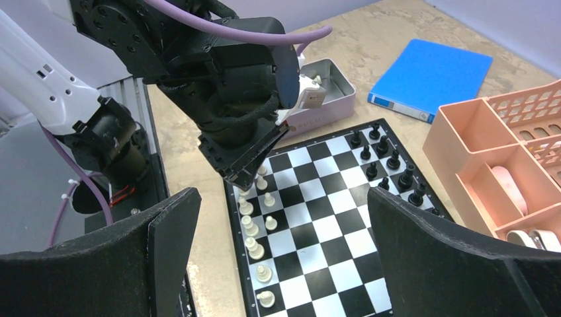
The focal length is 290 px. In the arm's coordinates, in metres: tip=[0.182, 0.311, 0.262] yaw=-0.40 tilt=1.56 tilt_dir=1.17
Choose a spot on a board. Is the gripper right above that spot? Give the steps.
Board: at (328, 282)
Spot straight below the gripper: (311, 299)
Offset right in the picture ~ 0.021 m
Offset up in the picture ~ 0.019 m
Picture right, in the arm's axes = (cos(yaw), sin(yaw)) = (cos(-0.40), sin(-0.40)) = (0.921, -0.389)
Picture up, in the arm's axes = (-sin(yaw), cos(yaw)) = (0.389, 0.921)
Move = offset right * picture right + offset up * picture up = 0.021 * (0.921, -0.389) + 0.019 * (0.389, 0.921) = (0.027, 0.009) m
Target = tip + move = (0.182, 0.311) + (0.027, 0.009) = (0.209, 0.320) m
Distance to move = sqrt(0.027**2 + 0.009**2) = 0.028 m
Lined up (within 0.02 m)? 0.028 >= 0.02, so no
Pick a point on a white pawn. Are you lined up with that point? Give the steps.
White pawn: at (252, 229)
Spot straight below the gripper: (311, 299)
Offset right in the picture ~ -0.072 m
Offset up in the picture ~ 0.086 m
Picture right, in the arm's axes = (cos(yaw), sin(yaw)) = (cos(-0.40), sin(-0.40)) = (0.921, -0.389)
Picture up, in the arm's axes = (-sin(yaw), cos(yaw)) = (0.389, 0.921)
Move = offset right * picture right + offset up * picture up = -0.072 * (0.921, -0.389) + 0.086 * (0.389, 0.921) = (-0.033, 0.107) m
Target = tip + move = (0.182, 0.311) + (-0.033, 0.107) = (0.149, 0.418) m
Distance to move = sqrt((-0.033)**2 + 0.107**2) = 0.112 m
Lined up (within 0.02 m)? 0.112 >= 0.02, so no
